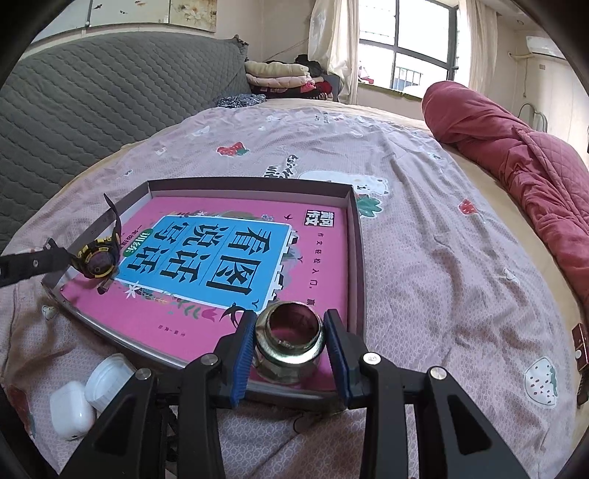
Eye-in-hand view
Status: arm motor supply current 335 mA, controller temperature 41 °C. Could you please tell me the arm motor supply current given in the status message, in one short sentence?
The arm motor supply current is 335 mA.
The shiny metal threaded fitting @ [287, 364] from the spot @ [98, 258], distance?
19.7 cm
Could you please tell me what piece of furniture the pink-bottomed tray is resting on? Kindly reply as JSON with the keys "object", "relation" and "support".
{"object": "pink-bottomed tray", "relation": "on", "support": "bed"}
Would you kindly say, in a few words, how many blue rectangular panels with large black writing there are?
One blue panel
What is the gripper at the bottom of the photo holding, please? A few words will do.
A shiny metal ring-shaped fitting
